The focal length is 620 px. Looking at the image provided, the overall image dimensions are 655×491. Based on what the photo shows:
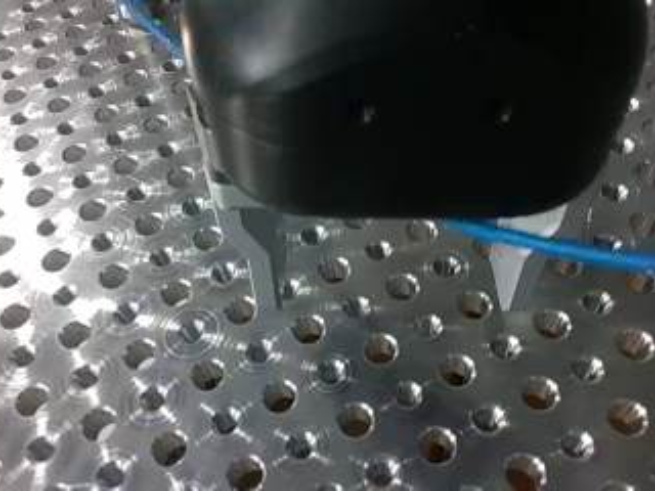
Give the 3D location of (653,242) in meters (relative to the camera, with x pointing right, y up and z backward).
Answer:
(0.091, 0.001, -0.172)

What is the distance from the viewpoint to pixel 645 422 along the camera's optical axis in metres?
0.142

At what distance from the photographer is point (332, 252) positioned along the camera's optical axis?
18.0 cm

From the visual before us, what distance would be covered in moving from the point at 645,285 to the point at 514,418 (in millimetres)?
55

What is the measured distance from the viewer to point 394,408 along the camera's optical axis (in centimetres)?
15.0

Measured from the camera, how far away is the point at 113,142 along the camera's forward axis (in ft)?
0.711

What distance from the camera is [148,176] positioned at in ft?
0.673

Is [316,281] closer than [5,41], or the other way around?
[316,281]

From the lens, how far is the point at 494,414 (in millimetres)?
148

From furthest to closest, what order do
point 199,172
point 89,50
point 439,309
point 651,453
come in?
point 89,50 → point 199,172 → point 439,309 → point 651,453

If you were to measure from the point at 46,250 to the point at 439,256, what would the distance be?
4.62 inches

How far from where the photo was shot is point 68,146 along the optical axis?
217mm

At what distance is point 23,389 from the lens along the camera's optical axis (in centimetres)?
16.3

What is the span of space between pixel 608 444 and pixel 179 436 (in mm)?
102

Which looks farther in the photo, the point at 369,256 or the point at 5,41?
the point at 5,41

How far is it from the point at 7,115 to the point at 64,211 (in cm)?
5.7

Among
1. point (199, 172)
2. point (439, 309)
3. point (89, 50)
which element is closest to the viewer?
point (439, 309)

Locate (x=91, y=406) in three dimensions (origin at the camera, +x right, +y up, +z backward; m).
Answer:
(-0.060, -0.041, -0.159)

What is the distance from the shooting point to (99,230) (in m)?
0.194

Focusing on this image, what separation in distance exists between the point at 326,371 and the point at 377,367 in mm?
13

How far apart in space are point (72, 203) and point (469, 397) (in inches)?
5.35

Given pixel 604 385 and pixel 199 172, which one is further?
pixel 199 172

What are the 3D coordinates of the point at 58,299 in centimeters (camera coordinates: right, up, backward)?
(-7.7, -1.6, -18.0)
